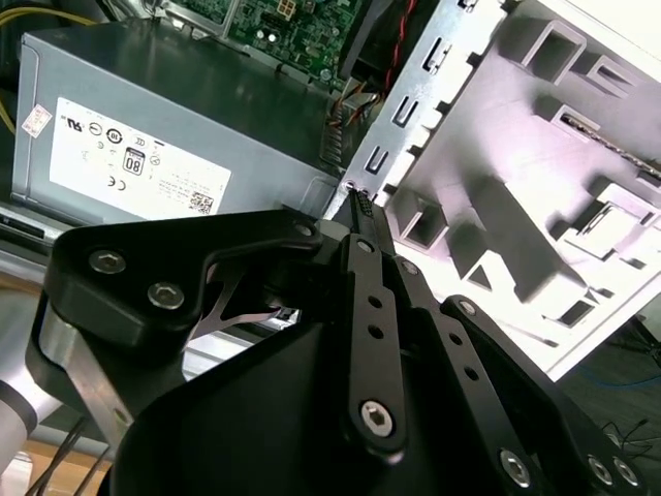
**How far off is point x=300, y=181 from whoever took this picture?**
Approx. 18.7 cm

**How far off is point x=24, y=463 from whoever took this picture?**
Approx. 81.6 cm

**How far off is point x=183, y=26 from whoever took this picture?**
Approx. 26.5 cm

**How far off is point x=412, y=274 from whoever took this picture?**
Approx. 12.7 cm

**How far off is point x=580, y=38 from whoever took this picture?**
Approx. 25.4 cm

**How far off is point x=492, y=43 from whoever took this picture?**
Approx. 29.2 cm

